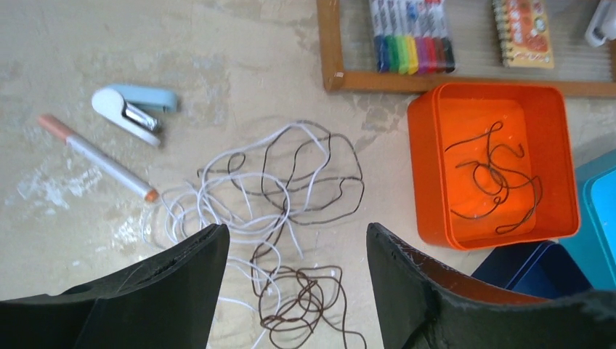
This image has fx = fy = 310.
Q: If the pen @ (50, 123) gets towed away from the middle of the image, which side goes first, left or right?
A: left
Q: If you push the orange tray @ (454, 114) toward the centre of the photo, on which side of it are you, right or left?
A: right
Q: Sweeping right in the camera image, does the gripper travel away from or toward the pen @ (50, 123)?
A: away from
